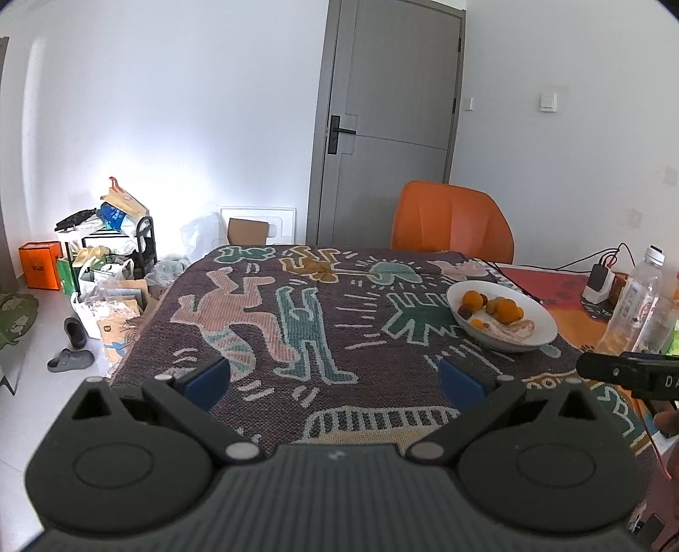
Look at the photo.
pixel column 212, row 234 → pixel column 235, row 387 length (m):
1.5
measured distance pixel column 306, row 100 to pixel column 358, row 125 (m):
0.3
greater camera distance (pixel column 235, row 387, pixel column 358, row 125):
pixel column 358, row 125
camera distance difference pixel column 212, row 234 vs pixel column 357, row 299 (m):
1.1
